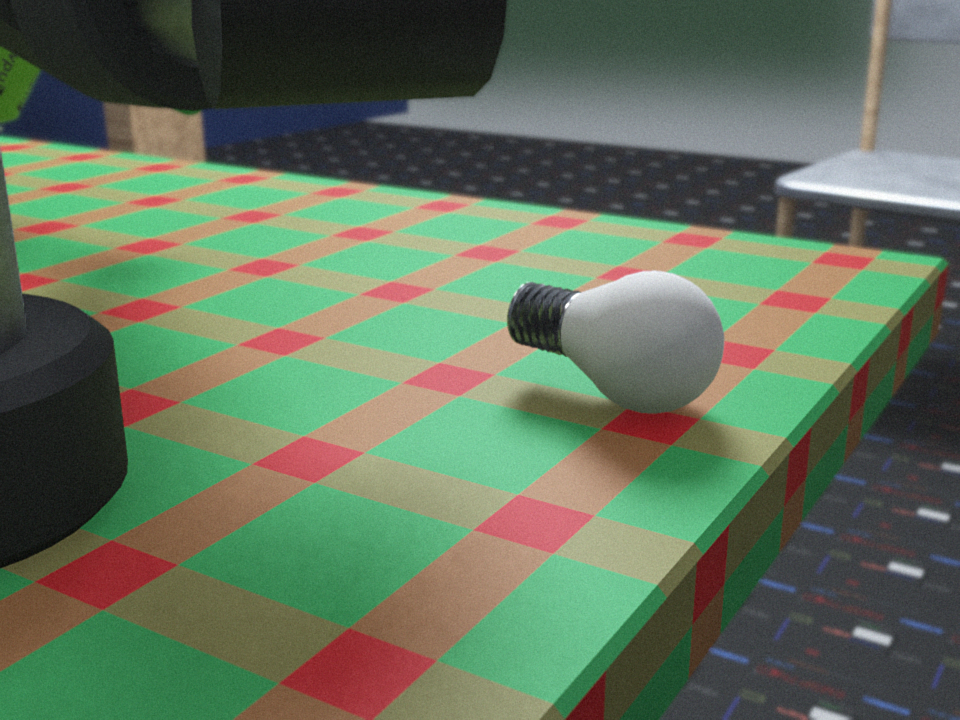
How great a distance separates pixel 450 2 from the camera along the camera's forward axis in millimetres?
245

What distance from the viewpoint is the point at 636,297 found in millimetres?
259

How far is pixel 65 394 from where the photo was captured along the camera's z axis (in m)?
0.21

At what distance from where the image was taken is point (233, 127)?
5098 millimetres

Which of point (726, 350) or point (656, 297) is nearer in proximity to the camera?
point (656, 297)

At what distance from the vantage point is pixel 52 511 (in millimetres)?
208

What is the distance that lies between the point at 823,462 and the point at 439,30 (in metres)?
0.14

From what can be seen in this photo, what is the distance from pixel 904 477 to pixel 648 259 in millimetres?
1679

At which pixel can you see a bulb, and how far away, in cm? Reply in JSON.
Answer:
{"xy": [627, 336], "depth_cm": 25.7}

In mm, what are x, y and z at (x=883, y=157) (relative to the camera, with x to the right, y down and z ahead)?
(781, -392, 2205)

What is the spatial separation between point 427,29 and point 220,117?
5.01m

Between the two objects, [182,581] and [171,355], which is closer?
[182,581]

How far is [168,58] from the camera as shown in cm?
31.2

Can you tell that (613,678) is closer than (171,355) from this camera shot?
Yes

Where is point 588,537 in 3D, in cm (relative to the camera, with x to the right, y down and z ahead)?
(2.1, 3.4, 21.8)

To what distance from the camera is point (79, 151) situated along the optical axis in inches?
24.25

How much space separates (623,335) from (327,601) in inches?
3.80

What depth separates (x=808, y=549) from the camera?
67.12 inches
